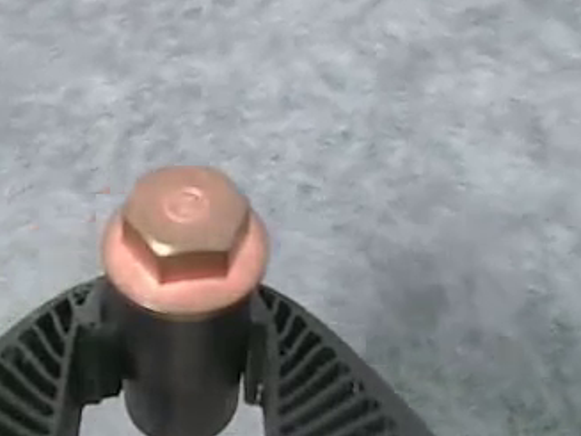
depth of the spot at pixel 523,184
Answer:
The camera is 24.3 centimeters from the spot at pixel 523,184.
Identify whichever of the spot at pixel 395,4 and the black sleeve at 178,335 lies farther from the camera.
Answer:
The spot at pixel 395,4 lies farther out.
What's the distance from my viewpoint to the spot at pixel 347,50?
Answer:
26.1 centimeters.
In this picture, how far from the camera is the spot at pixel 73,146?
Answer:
Approximately 24.7 centimeters.
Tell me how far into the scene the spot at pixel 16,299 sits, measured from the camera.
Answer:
Looks like 22.8 centimeters.
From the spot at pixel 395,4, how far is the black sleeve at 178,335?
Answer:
About 19.0 centimeters.
